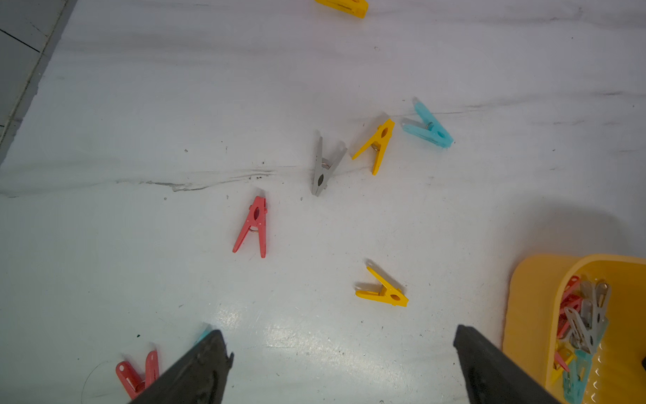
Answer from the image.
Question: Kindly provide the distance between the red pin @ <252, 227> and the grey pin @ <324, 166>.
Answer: 3.7 inches

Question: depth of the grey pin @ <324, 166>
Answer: 9.7 inches

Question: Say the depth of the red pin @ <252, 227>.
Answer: 9.5 inches

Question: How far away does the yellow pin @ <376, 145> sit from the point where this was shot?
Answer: 9.8 inches

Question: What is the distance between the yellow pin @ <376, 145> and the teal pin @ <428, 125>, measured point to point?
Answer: 2.5 inches

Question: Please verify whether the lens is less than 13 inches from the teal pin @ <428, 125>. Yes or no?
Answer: Yes

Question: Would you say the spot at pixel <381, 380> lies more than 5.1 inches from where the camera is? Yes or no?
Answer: Yes

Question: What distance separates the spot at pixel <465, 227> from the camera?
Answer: 10.5 inches

